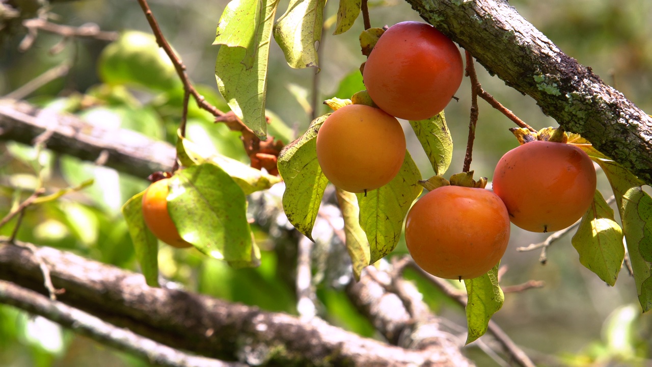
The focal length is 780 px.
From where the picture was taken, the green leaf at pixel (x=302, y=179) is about 48 cm away.
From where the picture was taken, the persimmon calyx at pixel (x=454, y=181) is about 47 cm away.
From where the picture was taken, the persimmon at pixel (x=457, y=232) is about 43 cm away.
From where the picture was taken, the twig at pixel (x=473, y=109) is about 46 cm away.
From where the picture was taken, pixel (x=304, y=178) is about 48 cm away.
